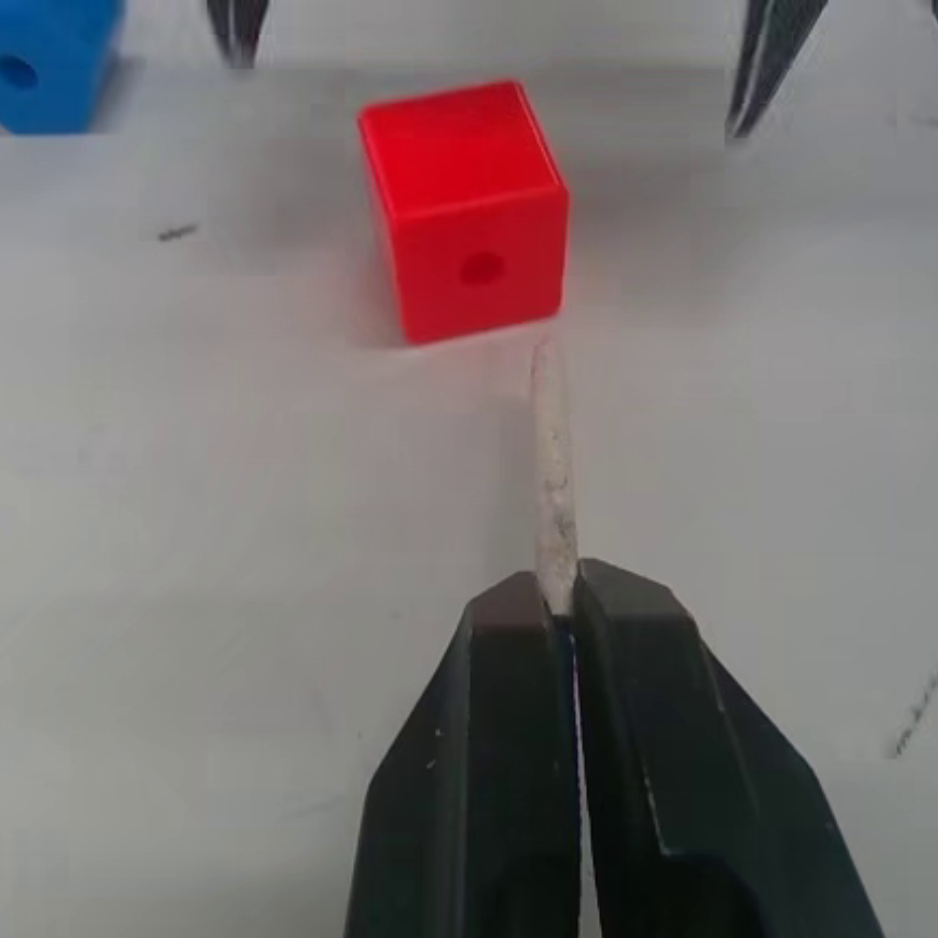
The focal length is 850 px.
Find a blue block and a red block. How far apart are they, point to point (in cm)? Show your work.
Blue block: at (31, 59), depth ≈ 17.0 cm
Red block: at (471, 195), depth ≈ 12.8 cm
Difference across the image ≈ 10.0 cm
Depth difference = 17.0 - 12.8 = 4.2 cm
Straight-line distance = √(difference across the image² + depth difference²) = √(10.0² + 4.2²) = 10.8 cm
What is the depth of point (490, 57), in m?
0.195
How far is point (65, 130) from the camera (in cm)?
18.4
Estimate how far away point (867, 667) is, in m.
0.117
